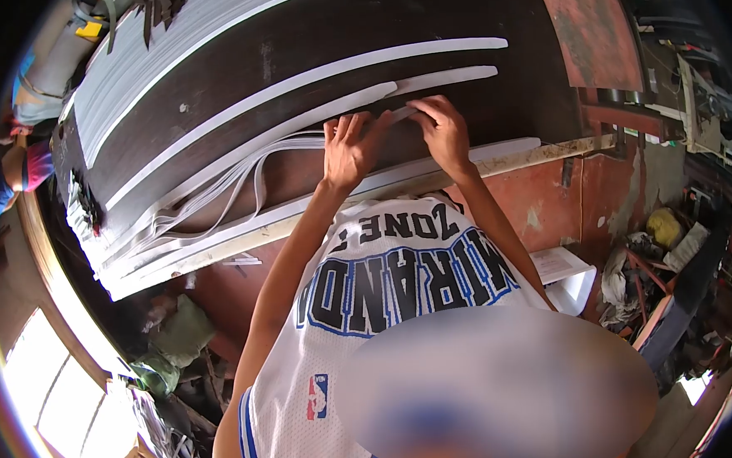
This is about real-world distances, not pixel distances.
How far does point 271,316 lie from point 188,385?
7.776 ft

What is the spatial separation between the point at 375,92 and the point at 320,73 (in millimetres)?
102

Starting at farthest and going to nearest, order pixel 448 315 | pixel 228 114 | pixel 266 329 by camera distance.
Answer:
pixel 228 114
pixel 266 329
pixel 448 315

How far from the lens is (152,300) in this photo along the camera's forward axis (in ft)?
4.692

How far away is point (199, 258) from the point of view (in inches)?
21.36

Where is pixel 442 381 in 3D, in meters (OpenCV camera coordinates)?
(0.058, 0.118, 0.166)

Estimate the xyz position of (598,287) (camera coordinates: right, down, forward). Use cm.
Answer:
(223.6, 54.0, 165.0)

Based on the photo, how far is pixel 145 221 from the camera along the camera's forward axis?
469 millimetres

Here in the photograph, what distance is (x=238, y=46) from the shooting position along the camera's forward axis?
1.141ft

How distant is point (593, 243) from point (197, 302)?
3198mm

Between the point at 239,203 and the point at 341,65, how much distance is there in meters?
0.326

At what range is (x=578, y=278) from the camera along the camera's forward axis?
1.293 metres

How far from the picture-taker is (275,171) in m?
0.454

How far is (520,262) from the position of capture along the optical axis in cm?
33.7

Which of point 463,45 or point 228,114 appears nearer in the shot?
point 463,45

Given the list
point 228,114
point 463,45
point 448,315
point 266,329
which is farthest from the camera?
point 228,114

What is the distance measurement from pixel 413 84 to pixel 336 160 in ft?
0.629

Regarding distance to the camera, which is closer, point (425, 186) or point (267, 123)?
point (267, 123)

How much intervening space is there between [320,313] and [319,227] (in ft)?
0.580

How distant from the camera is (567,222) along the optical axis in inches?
54.86

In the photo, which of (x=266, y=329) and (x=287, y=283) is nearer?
(x=266, y=329)

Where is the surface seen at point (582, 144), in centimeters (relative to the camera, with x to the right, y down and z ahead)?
(51.0, -20.6, 42.0)

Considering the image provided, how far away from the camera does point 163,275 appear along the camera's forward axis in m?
0.576
